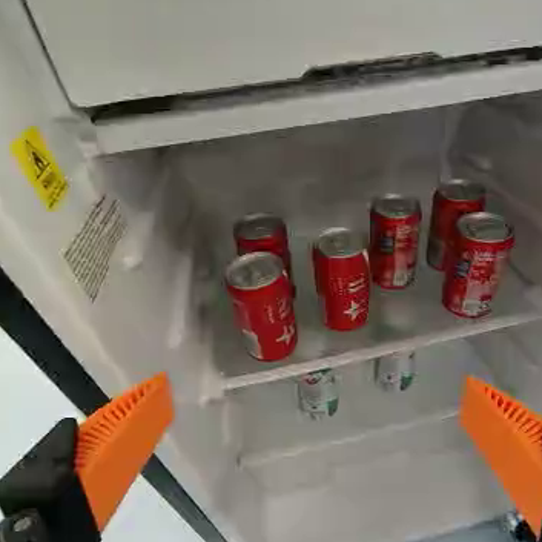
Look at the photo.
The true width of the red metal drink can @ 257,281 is 54 mm.
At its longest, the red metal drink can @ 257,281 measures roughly 109 mm.
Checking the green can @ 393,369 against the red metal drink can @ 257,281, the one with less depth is the red metal drink can.
